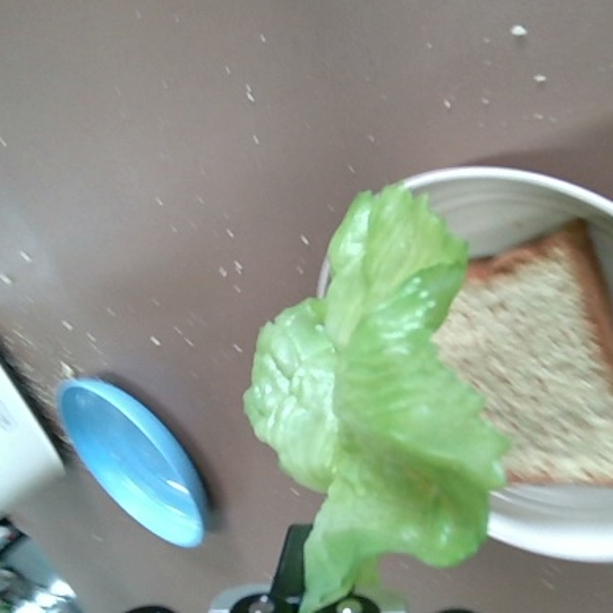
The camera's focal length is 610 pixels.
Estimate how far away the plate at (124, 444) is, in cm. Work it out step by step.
Physical span ≈ 19.0 cm
Edges: (67, 381), (203, 536)
Span in the image = √((203 − 67)² + (536 − 381)²) = 206 px
Depth = focal length × physical span / span in the image = 610 × 19.0 / 206 = 56.3 cm
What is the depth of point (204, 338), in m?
0.44
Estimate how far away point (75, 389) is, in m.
0.56
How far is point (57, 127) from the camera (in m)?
0.40
